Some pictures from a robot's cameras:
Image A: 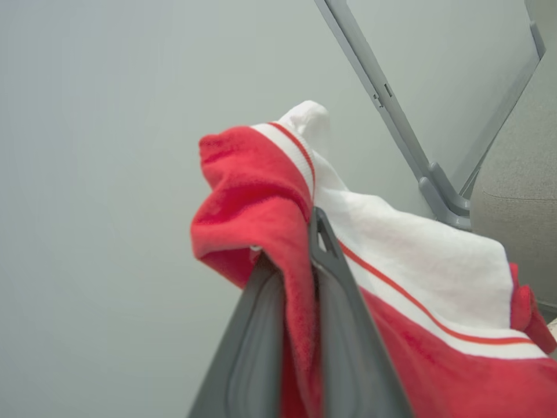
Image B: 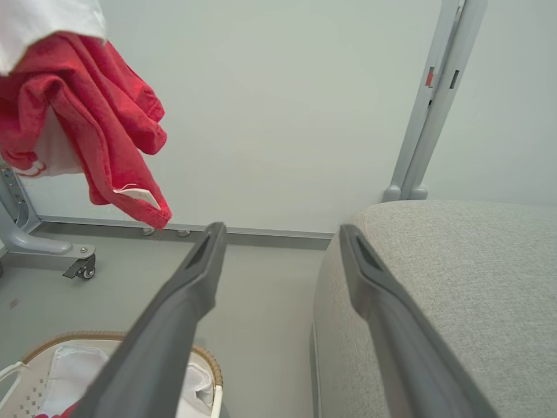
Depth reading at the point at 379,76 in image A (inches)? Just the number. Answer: 26.6
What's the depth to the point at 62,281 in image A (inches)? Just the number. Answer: 15.6
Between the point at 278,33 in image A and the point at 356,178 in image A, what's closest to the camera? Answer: point at 278,33 in image A
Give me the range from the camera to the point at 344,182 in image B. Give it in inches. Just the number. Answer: 27.7
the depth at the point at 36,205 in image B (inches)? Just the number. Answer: 29.5
